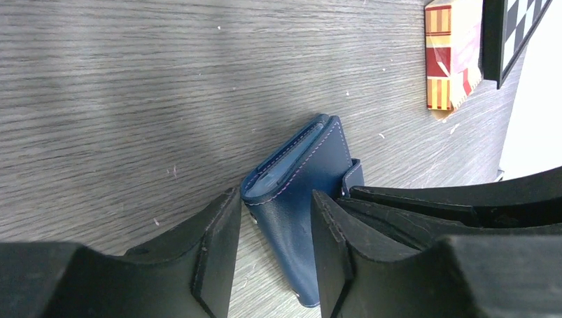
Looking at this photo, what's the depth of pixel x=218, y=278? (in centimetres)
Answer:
9.4 centimetres
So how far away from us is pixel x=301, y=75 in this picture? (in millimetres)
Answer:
165 millimetres
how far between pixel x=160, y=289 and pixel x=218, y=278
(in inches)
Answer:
1.8 inches
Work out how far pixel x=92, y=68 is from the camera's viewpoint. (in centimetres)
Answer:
9.9 centimetres
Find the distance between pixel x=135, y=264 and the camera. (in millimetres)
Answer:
43 millimetres
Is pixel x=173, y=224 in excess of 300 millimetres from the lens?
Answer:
No
